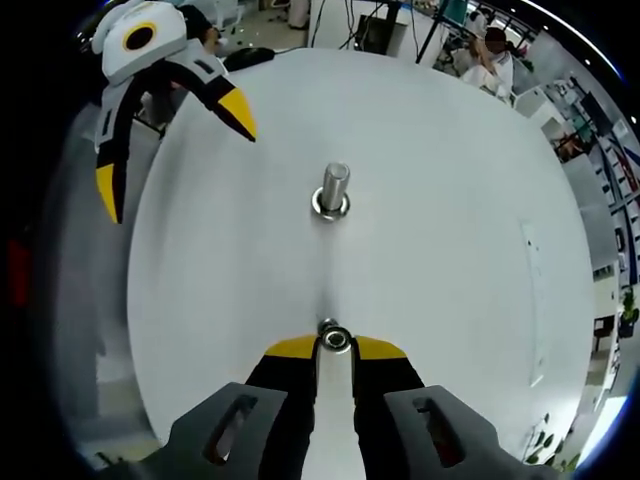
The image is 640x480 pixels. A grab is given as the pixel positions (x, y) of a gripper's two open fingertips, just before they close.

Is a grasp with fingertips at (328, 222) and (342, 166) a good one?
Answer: Yes

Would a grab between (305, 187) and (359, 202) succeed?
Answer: Yes

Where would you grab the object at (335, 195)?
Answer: [[309, 176], [359, 209]]

